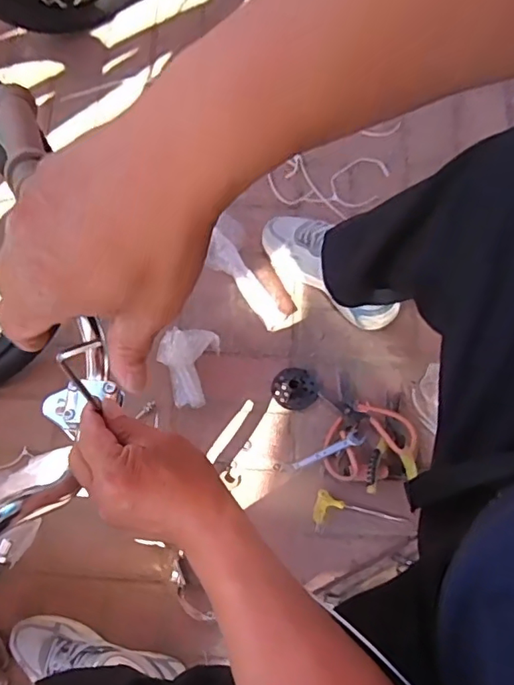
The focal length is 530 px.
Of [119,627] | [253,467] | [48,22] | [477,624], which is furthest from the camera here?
[48,22]

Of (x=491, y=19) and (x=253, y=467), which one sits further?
(x=253, y=467)

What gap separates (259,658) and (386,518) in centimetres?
58.4

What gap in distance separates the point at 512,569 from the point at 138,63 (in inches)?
47.59

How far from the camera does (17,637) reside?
2.150 feet

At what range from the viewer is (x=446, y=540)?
1.502 feet

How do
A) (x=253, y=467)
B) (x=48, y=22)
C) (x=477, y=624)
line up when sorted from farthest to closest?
(x=48, y=22)
(x=253, y=467)
(x=477, y=624)

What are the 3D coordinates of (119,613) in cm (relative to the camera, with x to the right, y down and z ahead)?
(-21.3, 42.3, 73.0)

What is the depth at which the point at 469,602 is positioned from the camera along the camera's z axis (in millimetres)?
332

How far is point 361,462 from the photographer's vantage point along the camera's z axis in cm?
85.6

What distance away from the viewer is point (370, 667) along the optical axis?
0.326m

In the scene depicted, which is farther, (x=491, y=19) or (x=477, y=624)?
(x=477, y=624)

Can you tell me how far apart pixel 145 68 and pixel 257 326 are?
61.5 centimetres

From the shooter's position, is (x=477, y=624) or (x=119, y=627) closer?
(x=477, y=624)

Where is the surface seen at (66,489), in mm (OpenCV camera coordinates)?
(-141, 110, 362)

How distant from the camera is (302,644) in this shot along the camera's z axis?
12.10 inches

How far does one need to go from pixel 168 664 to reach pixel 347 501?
378mm

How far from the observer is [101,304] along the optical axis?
0.838 ft

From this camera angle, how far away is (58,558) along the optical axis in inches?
29.08

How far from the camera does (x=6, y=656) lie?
25.80 inches

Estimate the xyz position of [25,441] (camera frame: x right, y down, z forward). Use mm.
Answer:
(-388, 168, 825)

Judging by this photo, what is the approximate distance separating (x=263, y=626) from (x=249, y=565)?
0.136 feet

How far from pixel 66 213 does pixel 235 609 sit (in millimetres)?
251
